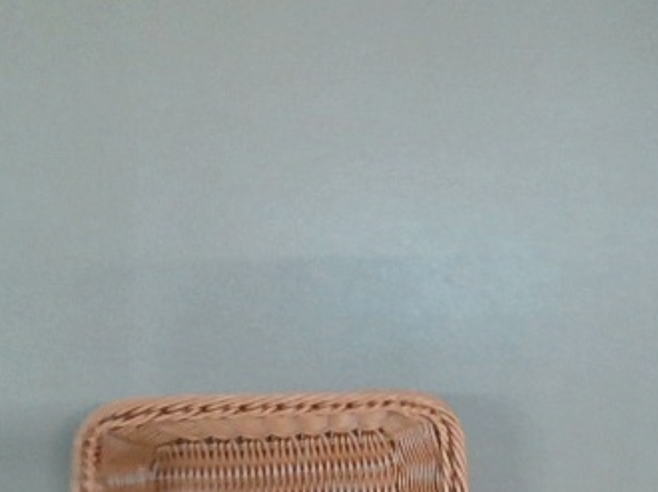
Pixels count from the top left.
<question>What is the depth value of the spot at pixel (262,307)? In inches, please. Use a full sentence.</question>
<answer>The z-distance from the camera to the spot at pixel (262,307) is 21.3 in.</answer>
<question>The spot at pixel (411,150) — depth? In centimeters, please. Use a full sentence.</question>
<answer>The estimated depth of the spot at pixel (411,150) from the camera is 55.1 cm.</answer>
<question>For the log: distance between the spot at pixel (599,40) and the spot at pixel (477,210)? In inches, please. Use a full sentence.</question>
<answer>The spot at pixel (477,210) lies at a distance from the spot at pixel (599,40) of about 6.0 in.</answer>
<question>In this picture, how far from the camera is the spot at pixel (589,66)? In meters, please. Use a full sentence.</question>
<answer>In this image, the depth of the spot at pixel (589,66) is roughly 0.557 m.</answer>
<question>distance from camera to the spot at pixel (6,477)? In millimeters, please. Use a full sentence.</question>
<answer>Along the camera's viewing axis, the spot at pixel (6,477) is 526 mm out.</answer>
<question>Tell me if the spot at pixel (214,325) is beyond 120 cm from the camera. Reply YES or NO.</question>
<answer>NO</answer>
